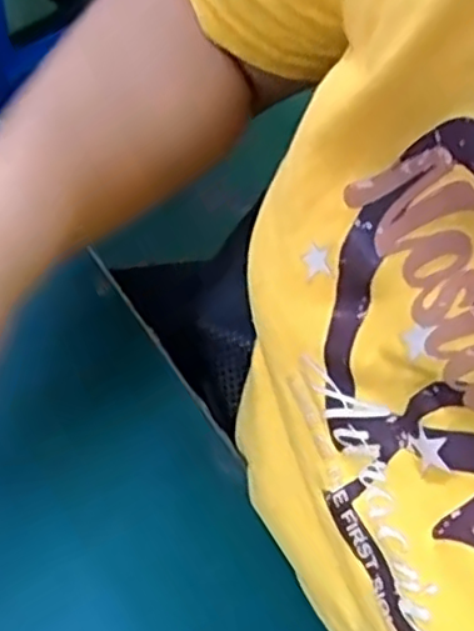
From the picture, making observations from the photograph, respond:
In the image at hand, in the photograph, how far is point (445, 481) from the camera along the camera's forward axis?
0.22 meters

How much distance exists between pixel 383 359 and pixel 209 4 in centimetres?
16.9

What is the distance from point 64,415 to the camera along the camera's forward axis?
36.7cm

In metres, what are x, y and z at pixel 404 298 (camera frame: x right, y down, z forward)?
(0.048, -0.004, 0.226)

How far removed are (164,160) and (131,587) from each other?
0.19 meters

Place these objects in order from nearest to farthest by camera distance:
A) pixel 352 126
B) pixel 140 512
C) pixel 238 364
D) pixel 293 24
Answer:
pixel 352 126 → pixel 293 24 → pixel 140 512 → pixel 238 364

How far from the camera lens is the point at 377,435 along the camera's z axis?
0.771 feet

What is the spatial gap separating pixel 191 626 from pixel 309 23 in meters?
0.25

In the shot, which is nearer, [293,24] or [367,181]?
[367,181]

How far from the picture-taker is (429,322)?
213 millimetres

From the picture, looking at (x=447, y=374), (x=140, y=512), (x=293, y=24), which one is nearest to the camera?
(x=447, y=374)

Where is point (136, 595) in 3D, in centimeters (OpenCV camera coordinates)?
(-4.4, 12.4, 32.4)

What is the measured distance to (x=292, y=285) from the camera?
0.26 metres

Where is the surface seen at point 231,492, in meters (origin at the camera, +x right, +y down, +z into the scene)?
(-0.002, 0.083, 0.349)

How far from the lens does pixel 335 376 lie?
244 mm

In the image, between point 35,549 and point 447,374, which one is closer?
point 447,374

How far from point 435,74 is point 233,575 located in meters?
0.22

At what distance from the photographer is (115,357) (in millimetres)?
386

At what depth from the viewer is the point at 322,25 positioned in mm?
304

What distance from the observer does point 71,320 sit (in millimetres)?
388

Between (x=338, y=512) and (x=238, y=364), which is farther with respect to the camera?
(x=238, y=364)

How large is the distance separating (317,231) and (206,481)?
0.15 m

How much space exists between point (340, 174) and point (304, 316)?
4.6cm
